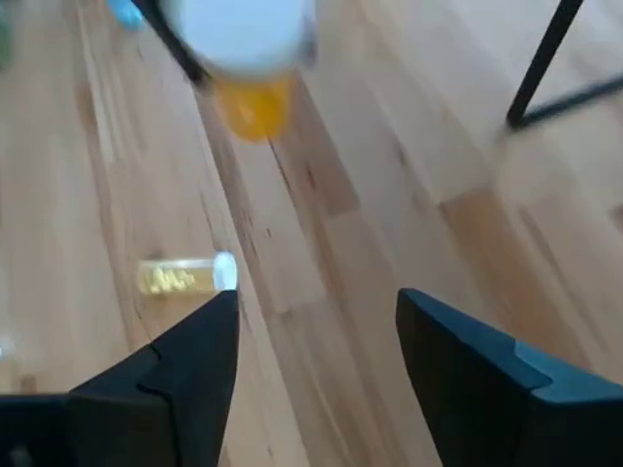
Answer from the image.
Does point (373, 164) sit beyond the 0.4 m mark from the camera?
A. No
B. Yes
A. No
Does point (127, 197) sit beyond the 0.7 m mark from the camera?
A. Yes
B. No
B. No
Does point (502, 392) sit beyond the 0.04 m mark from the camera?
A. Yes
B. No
A. Yes
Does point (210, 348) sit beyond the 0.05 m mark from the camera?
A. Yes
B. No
A. Yes
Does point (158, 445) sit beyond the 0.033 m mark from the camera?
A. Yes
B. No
A. Yes
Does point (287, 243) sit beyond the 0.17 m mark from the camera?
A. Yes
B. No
A. Yes
